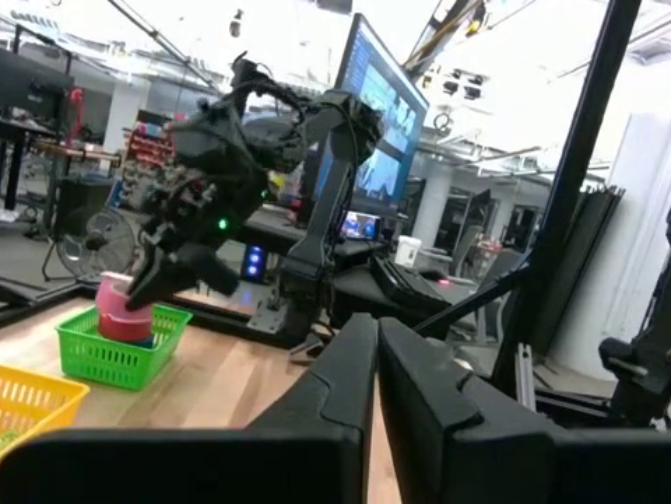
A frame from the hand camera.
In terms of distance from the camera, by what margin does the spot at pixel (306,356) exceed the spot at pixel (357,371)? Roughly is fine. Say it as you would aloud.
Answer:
Sixty-five centimetres
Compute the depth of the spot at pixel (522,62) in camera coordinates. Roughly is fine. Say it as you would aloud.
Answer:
Four hundred ten centimetres
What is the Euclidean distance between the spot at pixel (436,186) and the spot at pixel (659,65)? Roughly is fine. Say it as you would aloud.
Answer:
One hundred ninety-two centimetres
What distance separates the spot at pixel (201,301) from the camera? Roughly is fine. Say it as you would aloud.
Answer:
Eighty-three centimetres
